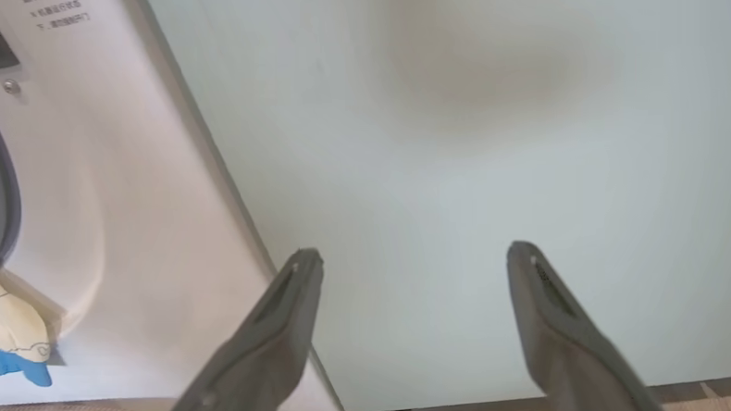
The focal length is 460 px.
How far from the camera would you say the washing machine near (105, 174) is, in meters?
0.298
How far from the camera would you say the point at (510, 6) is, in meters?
0.213
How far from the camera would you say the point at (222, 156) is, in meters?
0.282
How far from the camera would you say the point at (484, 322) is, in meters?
0.369
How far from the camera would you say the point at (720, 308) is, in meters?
0.343
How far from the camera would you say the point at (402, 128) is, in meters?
0.261
